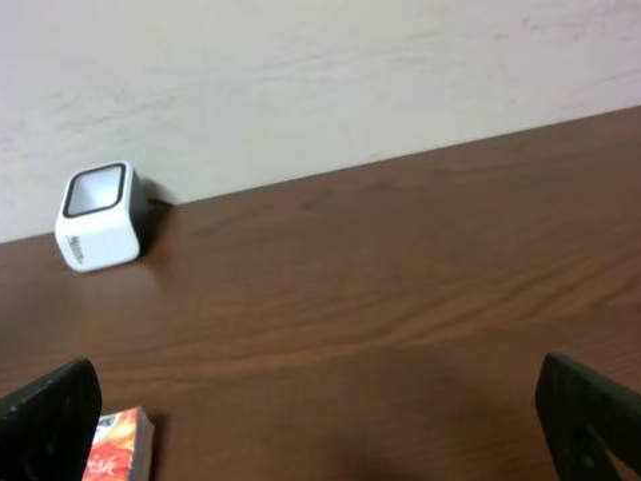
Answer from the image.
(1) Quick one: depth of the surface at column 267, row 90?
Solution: roughly 53.1 centimeters
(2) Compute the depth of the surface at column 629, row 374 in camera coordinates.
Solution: roughly 26.5 centimeters
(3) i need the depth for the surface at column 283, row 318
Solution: roughly 36.8 centimeters
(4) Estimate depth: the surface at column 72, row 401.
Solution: roughly 8.6 centimeters
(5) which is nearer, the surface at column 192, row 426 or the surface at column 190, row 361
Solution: the surface at column 192, row 426
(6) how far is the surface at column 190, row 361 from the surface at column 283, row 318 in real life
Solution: roughly 8.3 centimeters
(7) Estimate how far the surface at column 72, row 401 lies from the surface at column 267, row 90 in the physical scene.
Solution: roughly 49.5 centimeters
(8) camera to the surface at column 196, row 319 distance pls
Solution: roughly 38.8 centimeters
